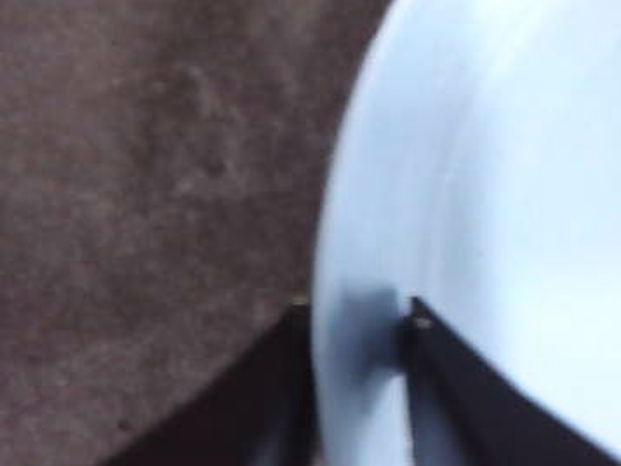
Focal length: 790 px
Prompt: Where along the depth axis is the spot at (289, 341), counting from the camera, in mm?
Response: Approx. 114 mm

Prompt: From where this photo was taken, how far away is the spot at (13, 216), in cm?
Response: Approx. 13.3 cm

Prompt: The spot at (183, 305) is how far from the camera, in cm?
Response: Approx. 13.9 cm

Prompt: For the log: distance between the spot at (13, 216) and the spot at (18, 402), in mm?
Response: Approx. 30 mm

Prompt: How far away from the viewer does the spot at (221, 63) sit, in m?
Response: Approx. 0.136 m

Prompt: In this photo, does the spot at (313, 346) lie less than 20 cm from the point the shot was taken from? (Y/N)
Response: Y

